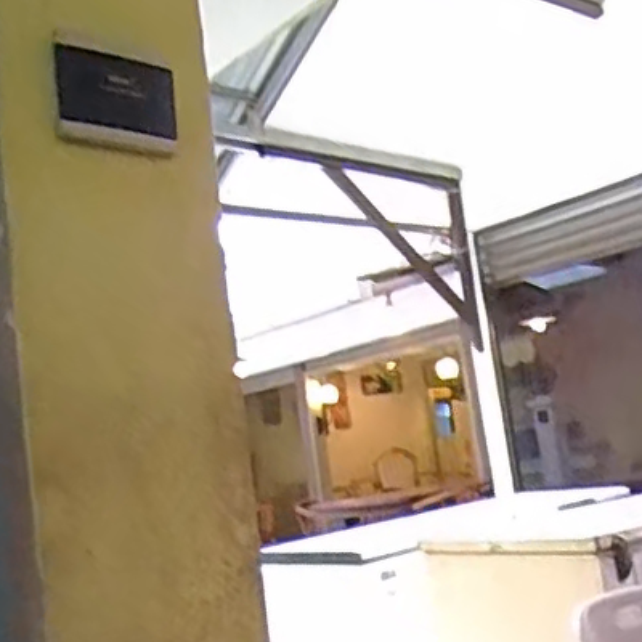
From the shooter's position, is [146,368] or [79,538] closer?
[79,538]

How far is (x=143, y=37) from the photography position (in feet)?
5.265

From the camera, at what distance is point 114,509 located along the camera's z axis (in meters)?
1.362

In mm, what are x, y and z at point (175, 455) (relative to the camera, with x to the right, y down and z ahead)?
(-241, 222, 1493)

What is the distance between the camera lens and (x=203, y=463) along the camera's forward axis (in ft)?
4.986

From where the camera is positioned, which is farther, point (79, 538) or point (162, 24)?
point (162, 24)

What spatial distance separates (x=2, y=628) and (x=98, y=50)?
37.22 inches

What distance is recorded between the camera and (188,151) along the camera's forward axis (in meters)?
1.638

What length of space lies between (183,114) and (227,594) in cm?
83.7

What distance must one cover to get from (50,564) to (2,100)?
27.73 inches

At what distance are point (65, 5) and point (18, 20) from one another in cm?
9.6

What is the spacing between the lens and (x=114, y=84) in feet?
5.145

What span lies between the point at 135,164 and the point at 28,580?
70.6 centimetres

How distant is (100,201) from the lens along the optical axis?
4.884 feet

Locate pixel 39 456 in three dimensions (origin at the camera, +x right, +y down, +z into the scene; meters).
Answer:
(-0.398, 0.191, 1.266)

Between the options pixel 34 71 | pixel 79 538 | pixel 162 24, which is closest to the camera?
pixel 79 538

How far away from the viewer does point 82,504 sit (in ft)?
4.308

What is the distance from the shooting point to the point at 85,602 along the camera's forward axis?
1.352 meters

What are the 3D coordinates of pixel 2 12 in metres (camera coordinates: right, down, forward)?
(-0.486, -0.471, 1.389)

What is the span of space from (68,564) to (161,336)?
415 millimetres

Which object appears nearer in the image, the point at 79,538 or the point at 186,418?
the point at 79,538

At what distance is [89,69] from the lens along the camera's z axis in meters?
1.542

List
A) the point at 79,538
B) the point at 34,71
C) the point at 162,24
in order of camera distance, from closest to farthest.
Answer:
1. the point at 79,538
2. the point at 34,71
3. the point at 162,24
